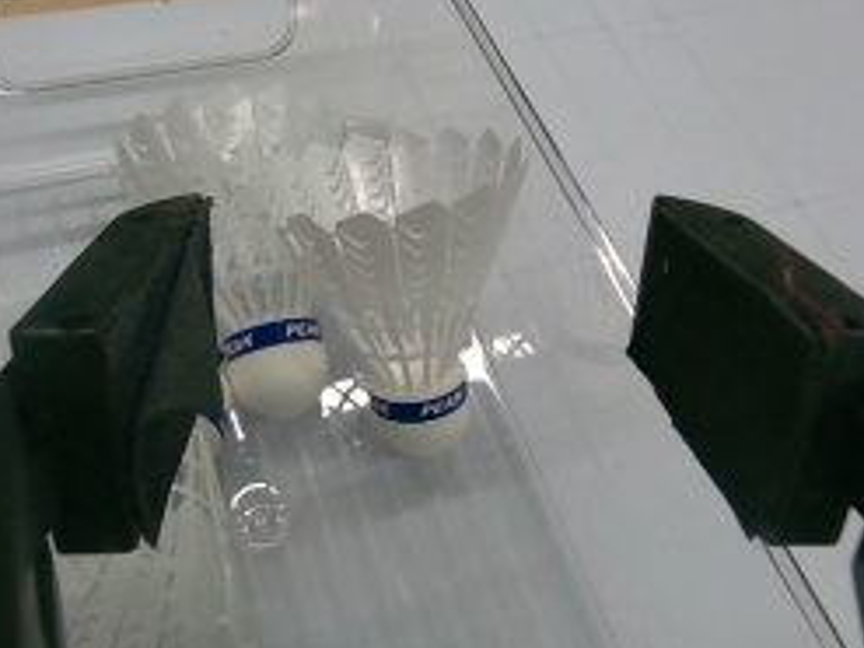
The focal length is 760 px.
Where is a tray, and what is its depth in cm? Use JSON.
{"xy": [519, 576], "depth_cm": 19.7}
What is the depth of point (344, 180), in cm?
18.3
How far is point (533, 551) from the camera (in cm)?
20.1
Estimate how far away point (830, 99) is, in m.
0.311
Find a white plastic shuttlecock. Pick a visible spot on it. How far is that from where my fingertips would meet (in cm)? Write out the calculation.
Where the fingertips would meet: at (422, 269), depth ≈ 10.8 cm
White plastic shuttlecock: at (190, 152), depth ≈ 18.6 cm
Forward = object depth − fingertip depth = 18.6 − 10.8 = 7.8 cm
Right of the fingertips ≈ -5.3 cm
Down from the fingertips ≈ -3.2 cm
Total distance = √(forward² + right² + down²) = √(7.8² + (-5.3)² + (-3.2)²) = 10.0 cm
